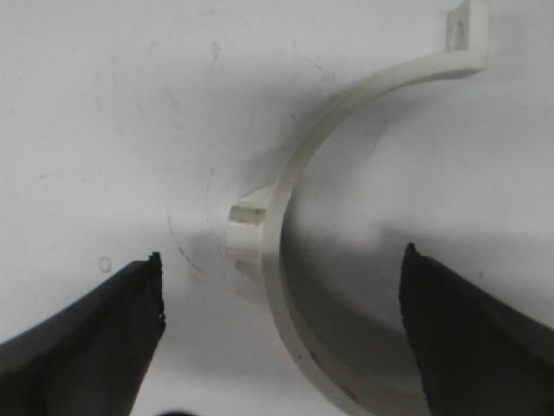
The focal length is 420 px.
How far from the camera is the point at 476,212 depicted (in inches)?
5.73

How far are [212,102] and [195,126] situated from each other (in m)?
0.010

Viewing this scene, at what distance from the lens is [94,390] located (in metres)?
0.081

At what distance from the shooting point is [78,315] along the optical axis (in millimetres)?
83

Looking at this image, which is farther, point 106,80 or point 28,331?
point 106,80

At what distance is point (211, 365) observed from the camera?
0.155m

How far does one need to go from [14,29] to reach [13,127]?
3.4 centimetres

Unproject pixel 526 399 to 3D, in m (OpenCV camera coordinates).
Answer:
(0.039, 0.033, 0.067)

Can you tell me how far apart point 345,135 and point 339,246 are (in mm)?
39

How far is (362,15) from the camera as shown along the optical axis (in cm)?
14.3

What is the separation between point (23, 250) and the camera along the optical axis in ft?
0.510

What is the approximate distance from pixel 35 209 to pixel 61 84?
0.045 meters

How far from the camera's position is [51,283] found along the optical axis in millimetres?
156

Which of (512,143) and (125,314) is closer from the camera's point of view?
(125,314)

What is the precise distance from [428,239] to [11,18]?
164mm

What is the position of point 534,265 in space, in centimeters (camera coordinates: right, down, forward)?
(8.7, 2.6, 14.6)

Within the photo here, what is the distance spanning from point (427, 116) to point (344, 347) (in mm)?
86

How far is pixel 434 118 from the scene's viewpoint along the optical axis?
14.4 centimetres

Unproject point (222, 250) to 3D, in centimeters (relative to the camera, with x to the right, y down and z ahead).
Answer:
(-2.0, 2.2, 15.2)

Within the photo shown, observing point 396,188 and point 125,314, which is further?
point 396,188

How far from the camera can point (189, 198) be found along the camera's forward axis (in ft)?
0.494
